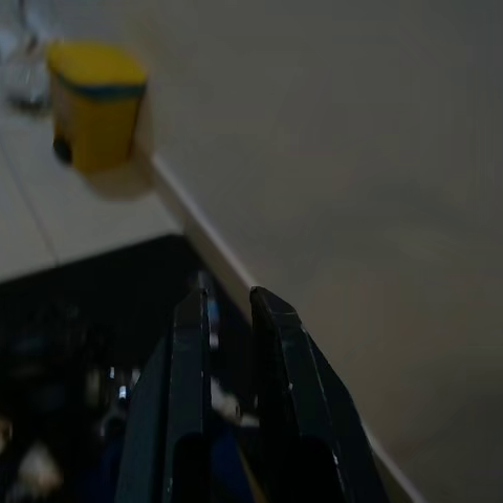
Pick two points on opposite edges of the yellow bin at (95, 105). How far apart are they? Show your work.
Real size ≈ 23.8 cm
Edges: (54, 110), (138, 101)
Size in pixels = √((138 − 54)² + (110 − 101)²) = 84 px
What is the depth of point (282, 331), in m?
0.09
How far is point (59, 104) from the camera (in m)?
1.12
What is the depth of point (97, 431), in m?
0.76
